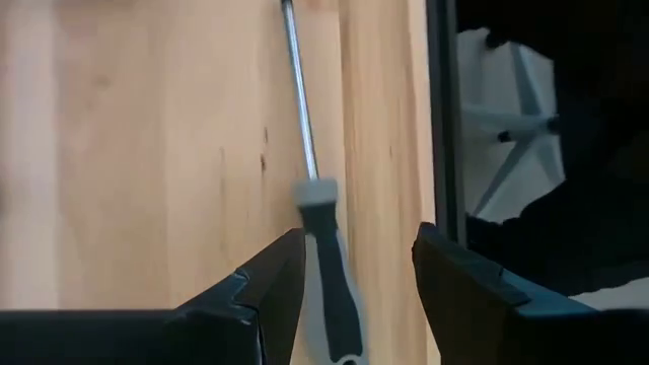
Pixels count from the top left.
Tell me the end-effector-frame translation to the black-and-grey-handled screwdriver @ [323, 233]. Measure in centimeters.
1.2 to the left, 2.4 down and 5.0 forward
